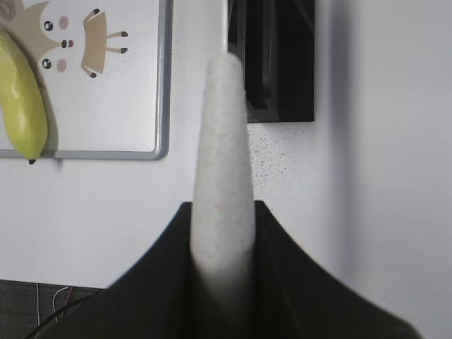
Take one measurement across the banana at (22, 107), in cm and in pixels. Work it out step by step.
Physical size: about 13.2 cm
Edges: (5, 31), (35, 161)
Size in the image = sqrt((35 - 5)^2 + (161 - 31)^2) = 133 px
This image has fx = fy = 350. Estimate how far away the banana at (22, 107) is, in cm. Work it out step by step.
Depth = focal length * physical size / size in the image = 350 * 13.2 / 133 = 34.7 cm
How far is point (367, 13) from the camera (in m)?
0.294
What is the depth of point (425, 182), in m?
0.283
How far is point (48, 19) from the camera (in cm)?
34.6
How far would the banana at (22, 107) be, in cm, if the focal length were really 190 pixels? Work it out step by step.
Depth = focal length * physical size / size in the image = 190 * 13.2 / 133 = 18.9 cm
